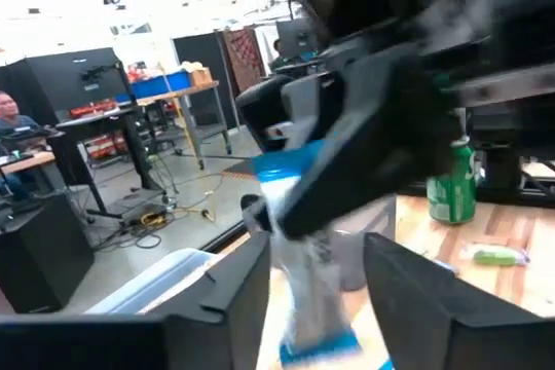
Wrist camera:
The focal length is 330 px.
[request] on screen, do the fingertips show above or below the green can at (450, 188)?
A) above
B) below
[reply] B
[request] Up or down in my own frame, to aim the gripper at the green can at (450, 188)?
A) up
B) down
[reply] B
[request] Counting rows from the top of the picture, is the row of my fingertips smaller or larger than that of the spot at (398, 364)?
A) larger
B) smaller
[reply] B
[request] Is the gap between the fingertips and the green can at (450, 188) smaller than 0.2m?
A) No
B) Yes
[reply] A
